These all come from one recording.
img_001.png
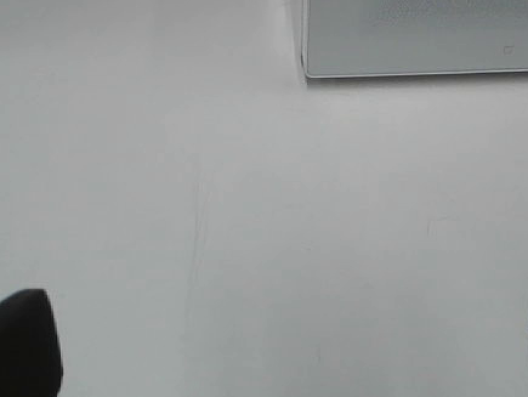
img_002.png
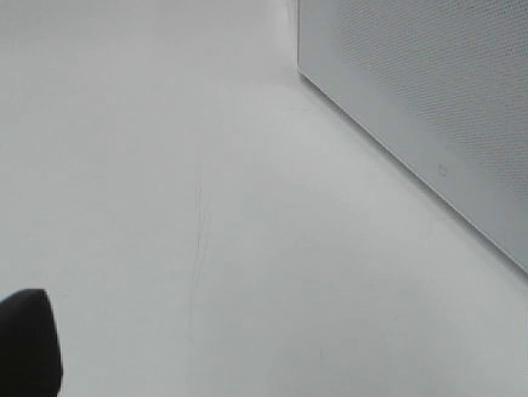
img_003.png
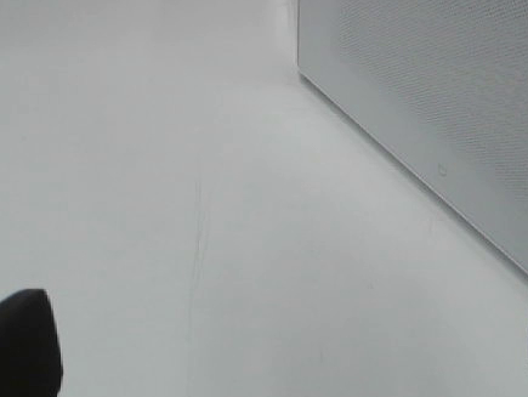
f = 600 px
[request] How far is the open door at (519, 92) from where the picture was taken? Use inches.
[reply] About 13.5 in
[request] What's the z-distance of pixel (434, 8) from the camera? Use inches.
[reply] About 14.7 in
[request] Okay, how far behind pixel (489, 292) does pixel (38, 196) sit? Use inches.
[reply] About 2.7 in
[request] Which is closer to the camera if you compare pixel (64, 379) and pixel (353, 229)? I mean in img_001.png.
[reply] Pixel (64, 379)
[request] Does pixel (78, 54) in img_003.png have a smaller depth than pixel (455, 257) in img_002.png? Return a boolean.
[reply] False
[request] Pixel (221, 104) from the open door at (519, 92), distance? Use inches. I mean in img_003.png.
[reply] About 10.7 in
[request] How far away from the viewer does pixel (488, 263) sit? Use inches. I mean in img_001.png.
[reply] About 16.7 in
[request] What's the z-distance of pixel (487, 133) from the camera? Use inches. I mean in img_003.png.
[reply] About 15.0 in
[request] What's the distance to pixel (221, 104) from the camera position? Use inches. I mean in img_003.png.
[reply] About 21.2 in
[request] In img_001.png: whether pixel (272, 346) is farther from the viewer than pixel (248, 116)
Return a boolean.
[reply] False
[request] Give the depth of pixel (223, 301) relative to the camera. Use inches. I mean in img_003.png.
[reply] About 16.4 in
